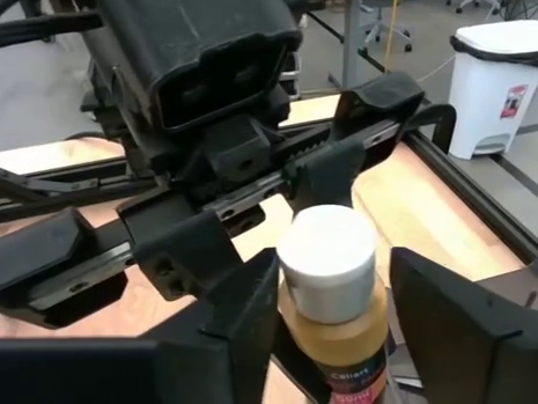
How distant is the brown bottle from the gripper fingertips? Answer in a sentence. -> That's about 1.9 centimeters.
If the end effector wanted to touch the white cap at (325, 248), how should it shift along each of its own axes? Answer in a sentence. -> Move the gripper 0.4 centimeters left, 1.2 centimeters up and 1.3 centimeters back.
